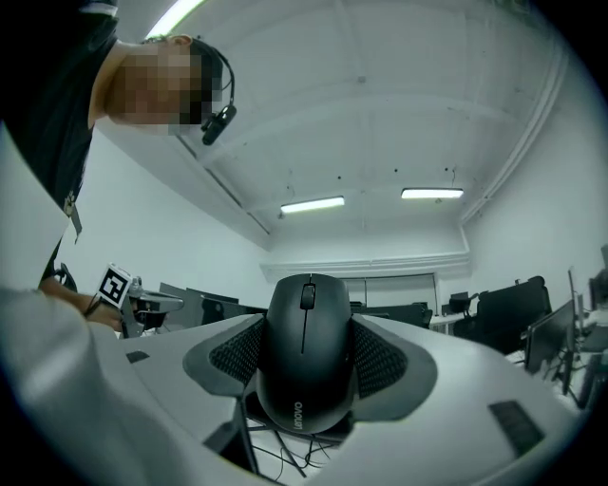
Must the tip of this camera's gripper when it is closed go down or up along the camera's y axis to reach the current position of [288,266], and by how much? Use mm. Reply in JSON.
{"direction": "down", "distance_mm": 525}

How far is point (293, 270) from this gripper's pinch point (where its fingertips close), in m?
3.57

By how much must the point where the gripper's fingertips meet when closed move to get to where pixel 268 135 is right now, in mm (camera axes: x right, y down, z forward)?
(-572, -1718, 1771)

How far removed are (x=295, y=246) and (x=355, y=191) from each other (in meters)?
2.13

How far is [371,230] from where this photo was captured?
11.069 ft

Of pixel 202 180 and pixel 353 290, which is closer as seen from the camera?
pixel 202 180

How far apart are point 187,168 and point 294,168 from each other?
6.456 feet

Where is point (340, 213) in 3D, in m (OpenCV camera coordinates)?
(0.848, -0.732, 3.422)

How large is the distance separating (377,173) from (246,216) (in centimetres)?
312.6

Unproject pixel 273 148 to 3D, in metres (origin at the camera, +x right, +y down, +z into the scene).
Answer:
(-0.541, -1.560, 2.093)

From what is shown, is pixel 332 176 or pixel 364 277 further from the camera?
pixel 364 277

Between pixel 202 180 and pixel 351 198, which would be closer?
pixel 202 180

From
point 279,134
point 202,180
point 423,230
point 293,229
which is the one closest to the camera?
point 279,134

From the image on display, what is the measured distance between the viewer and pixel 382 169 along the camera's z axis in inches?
88.51

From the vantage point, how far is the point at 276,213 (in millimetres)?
3670

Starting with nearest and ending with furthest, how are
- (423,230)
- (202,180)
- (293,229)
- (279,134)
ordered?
(279,134) → (202,180) → (423,230) → (293,229)

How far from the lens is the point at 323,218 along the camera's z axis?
3.70 m

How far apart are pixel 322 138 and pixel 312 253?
2621 millimetres

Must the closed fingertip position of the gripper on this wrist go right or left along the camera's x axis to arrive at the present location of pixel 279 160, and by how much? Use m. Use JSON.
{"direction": "left", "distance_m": 0.454}

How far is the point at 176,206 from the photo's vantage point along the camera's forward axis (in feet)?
5.74

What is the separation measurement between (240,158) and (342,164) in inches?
72.00

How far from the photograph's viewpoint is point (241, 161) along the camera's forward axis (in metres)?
2.33

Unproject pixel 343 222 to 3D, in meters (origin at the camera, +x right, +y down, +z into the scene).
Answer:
(0.986, -0.535, 3.687)

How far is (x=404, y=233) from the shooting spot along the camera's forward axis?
306.5 cm

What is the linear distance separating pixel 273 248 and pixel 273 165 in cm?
239.7

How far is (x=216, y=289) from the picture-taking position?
231.2 centimetres

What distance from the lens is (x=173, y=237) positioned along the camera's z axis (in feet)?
5.54
